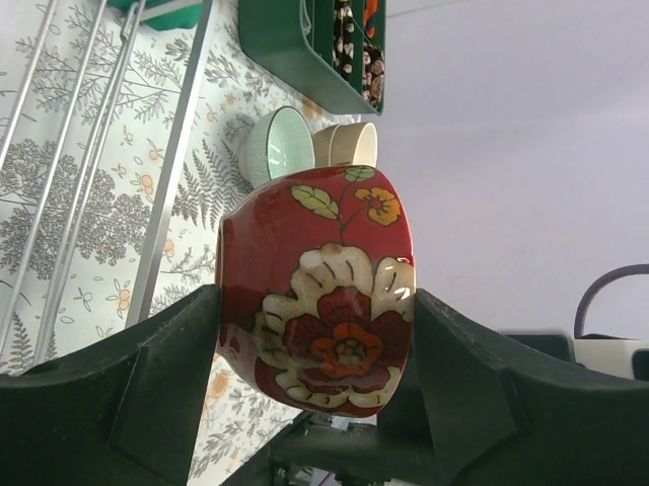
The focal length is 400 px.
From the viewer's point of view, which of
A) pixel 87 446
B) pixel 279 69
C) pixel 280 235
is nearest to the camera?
pixel 87 446

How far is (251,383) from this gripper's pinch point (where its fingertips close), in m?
0.04

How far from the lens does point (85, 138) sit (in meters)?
0.28

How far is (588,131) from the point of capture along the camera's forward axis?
27.11 inches

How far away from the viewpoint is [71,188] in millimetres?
273

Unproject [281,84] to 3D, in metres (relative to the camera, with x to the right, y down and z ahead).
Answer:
(-0.046, -0.214, 0.522)

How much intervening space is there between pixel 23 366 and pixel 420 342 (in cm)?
25.3

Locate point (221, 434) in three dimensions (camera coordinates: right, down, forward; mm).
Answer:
(-105, 208, 436)

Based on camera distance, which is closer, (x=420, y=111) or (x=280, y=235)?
(x=280, y=235)

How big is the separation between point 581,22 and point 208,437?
871mm

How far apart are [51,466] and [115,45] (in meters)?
0.32

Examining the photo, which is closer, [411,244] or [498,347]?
[498,347]

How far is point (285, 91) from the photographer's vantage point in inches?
21.04

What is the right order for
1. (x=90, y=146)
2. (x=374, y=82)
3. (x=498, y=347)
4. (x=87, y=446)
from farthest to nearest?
(x=374, y=82) > (x=90, y=146) > (x=498, y=347) > (x=87, y=446)

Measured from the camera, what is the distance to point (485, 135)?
757 millimetres

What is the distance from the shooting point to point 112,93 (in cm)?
28.7

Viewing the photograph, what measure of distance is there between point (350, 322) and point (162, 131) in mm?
286

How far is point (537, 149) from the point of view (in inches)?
28.39

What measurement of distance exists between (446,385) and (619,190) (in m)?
0.76

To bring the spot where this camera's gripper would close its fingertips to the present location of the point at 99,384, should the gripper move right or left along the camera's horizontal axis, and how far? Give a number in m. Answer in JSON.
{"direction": "left", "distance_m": 0.035}

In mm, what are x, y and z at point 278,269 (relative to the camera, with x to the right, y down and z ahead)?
(-13, 8, 136)

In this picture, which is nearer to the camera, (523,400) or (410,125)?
(523,400)

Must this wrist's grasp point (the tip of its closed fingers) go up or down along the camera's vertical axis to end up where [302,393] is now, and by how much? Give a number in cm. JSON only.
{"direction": "down", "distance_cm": 3.7}

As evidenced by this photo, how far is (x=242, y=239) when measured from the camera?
14.7 centimetres

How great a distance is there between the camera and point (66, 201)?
27.0 cm

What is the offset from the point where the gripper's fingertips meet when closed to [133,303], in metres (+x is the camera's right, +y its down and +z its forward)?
(-0.097, 0.013, 0.064)

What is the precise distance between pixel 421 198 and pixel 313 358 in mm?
720
